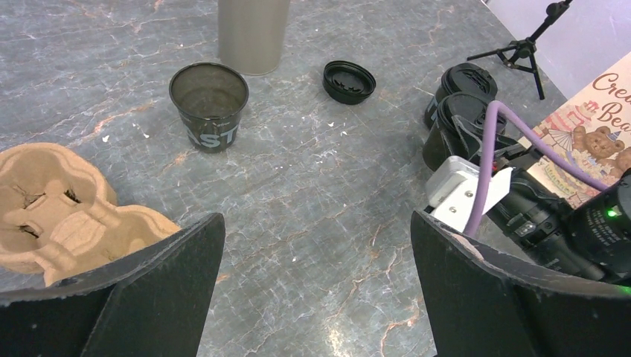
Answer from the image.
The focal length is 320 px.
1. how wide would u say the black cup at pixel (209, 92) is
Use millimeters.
85 mm or so.
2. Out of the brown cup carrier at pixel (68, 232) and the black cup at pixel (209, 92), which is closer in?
The brown cup carrier, I think.
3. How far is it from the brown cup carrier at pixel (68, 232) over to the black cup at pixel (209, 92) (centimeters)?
Close to 21.9 cm.
